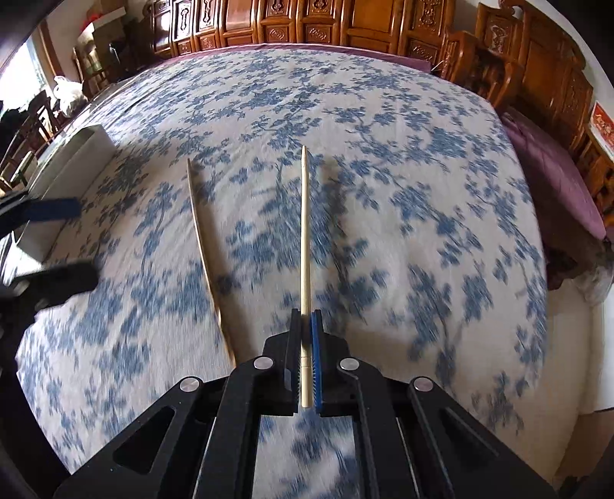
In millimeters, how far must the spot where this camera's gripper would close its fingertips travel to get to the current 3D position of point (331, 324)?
14

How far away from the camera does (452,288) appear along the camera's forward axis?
13.9 cm

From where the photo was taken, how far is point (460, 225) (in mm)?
161

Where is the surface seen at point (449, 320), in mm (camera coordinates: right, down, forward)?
(93, 40, 130)

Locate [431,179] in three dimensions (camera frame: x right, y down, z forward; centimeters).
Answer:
(11.3, -7.2, 18.3)

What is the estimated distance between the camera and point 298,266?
0.150 metres

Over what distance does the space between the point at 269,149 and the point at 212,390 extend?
0.200 metres

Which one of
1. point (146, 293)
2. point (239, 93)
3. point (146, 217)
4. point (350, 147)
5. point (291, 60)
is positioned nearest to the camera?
point (146, 293)

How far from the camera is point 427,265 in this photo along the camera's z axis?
5.79 inches

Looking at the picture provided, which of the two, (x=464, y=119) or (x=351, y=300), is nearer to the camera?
(x=351, y=300)

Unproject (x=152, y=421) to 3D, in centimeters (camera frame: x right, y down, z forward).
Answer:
(-4.6, 4.9, 4.7)

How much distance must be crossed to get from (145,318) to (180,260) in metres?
0.051

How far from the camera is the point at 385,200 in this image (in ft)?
0.564

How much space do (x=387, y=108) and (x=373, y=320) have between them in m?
0.257

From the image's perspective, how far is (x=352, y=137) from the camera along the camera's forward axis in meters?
0.209

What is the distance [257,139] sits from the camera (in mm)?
212

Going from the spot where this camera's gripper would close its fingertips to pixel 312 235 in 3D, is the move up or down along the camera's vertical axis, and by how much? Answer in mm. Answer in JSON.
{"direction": "up", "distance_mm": 52}

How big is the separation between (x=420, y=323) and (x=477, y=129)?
12.03 inches

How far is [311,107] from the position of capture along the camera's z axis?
23.9 cm

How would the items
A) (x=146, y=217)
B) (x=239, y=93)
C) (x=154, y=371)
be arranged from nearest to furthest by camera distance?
(x=154, y=371)
(x=146, y=217)
(x=239, y=93)

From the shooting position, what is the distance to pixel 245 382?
0.069 meters

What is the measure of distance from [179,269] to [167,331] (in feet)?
0.147

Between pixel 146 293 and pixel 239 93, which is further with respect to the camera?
pixel 239 93

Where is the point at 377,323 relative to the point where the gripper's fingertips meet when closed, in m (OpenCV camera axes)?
(0.041, 0.002, 0.003)

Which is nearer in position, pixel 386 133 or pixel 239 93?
pixel 386 133

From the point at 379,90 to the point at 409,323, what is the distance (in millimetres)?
316

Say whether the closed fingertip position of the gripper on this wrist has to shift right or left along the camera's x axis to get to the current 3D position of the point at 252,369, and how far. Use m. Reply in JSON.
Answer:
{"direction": "left", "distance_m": 0.020}
